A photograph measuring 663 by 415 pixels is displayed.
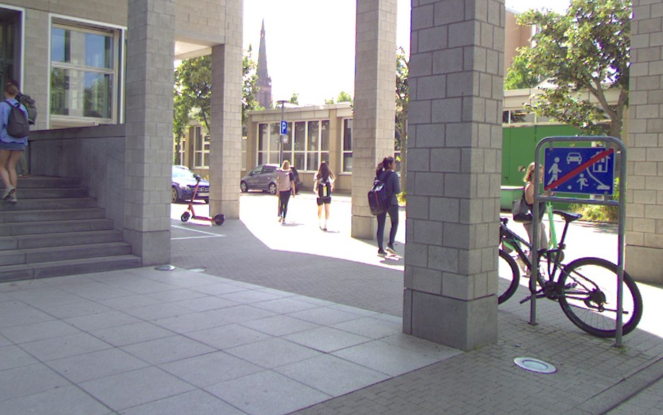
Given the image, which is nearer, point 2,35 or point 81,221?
point 81,221

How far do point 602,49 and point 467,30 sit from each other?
63.6 feet

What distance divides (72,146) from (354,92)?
5901 mm

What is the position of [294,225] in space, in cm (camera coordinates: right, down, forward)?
(-95, 43, 1521)

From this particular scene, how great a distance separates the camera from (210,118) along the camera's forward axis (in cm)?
1651

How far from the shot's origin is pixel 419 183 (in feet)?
17.4

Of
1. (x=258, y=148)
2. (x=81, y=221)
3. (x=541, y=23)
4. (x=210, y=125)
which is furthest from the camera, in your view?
(x=258, y=148)

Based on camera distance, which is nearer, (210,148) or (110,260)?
(110,260)

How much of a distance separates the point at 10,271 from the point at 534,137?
23501mm

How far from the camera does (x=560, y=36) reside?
22441mm

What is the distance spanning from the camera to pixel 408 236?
533cm

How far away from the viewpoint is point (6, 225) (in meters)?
8.16

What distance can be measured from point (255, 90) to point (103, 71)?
72.0 ft

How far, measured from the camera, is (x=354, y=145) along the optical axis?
42.4ft

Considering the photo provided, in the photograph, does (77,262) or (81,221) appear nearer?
(77,262)

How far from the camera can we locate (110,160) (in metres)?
9.41

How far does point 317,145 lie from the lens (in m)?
36.3

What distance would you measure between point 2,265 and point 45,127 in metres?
5.98

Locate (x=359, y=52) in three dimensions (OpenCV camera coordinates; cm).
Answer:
(59, -320, 1274)

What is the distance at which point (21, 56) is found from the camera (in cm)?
1215

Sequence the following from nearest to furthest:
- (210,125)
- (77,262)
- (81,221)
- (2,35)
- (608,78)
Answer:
(77,262)
(81,221)
(2,35)
(210,125)
(608,78)

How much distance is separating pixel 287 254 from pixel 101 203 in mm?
3229

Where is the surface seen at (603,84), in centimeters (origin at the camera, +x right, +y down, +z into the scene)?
(914, -403, 2110)
